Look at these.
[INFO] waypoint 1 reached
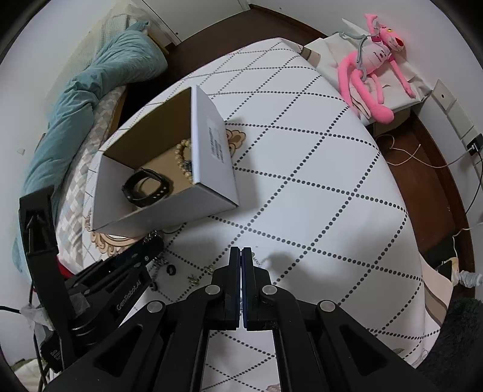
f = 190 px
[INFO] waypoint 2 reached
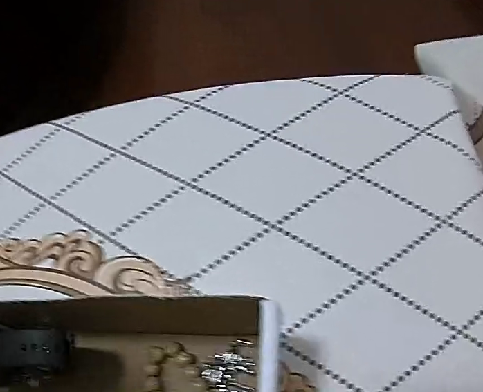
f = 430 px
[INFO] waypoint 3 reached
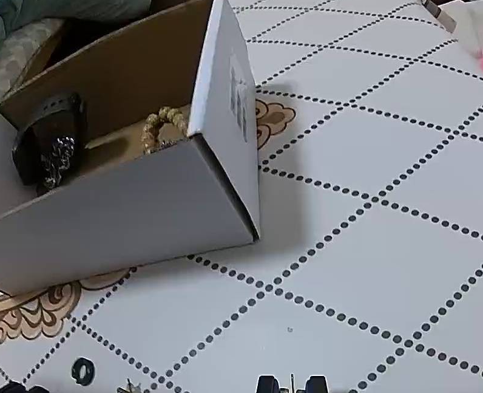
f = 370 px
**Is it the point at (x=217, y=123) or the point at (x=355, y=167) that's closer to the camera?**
The point at (x=217, y=123) sits closer.

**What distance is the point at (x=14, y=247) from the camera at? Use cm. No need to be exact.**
16 cm.

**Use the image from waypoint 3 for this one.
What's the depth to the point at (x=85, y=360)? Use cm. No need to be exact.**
Its depth is about 17 cm.

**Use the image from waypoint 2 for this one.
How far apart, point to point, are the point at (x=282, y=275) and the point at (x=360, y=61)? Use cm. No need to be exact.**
About 80 cm, straight-line.

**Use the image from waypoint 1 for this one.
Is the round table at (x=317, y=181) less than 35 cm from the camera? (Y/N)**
Y

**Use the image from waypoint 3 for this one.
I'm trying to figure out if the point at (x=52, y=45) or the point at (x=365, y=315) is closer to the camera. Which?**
The point at (x=365, y=315) is closest.

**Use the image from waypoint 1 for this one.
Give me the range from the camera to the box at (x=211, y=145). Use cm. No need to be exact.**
About 16 cm.

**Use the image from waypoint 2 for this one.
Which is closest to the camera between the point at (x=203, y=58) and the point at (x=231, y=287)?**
The point at (x=231, y=287), it seems.

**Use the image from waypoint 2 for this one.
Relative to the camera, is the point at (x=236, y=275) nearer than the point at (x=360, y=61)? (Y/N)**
Y

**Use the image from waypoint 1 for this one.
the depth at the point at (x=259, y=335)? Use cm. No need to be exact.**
It's about 15 cm away.

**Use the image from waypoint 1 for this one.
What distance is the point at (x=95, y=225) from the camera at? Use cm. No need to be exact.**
Looks like 18 cm.

